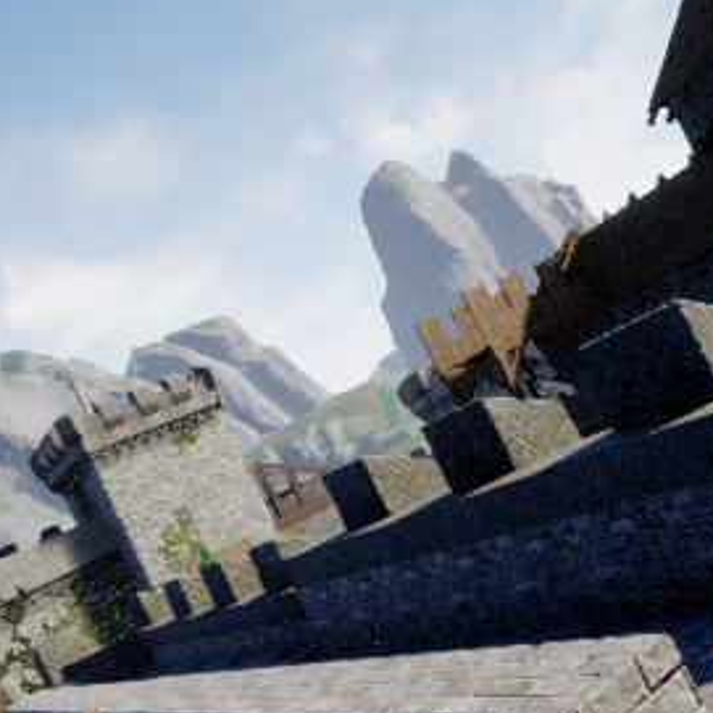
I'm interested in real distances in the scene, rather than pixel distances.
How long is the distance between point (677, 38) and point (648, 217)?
6718 millimetres

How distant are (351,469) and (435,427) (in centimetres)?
234

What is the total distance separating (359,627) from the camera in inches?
502

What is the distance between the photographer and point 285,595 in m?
15.2

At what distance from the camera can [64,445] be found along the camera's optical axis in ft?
187

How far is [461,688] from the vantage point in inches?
202

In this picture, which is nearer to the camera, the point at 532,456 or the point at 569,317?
the point at 532,456

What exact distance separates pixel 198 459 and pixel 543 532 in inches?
2054

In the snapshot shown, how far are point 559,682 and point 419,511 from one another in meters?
6.35

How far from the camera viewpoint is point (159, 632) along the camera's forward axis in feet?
72.3

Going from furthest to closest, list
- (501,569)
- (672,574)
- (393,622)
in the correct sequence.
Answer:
(393,622) → (501,569) → (672,574)

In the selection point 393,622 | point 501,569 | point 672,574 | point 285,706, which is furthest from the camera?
point 393,622

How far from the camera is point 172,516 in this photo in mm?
56834

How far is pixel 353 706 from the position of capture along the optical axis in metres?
5.90

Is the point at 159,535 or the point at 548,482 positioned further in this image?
the point at 159,535

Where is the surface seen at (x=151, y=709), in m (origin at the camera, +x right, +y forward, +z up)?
(-2.45, 9.98, -4.29)

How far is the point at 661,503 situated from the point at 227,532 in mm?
53201

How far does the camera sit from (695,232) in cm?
2996

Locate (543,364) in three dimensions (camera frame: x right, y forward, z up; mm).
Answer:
(7137, 31464, -419)

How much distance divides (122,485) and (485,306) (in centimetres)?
3433

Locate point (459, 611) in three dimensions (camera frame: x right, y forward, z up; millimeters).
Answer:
(1349, 10545, -3329)

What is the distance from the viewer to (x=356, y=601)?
1257 cm
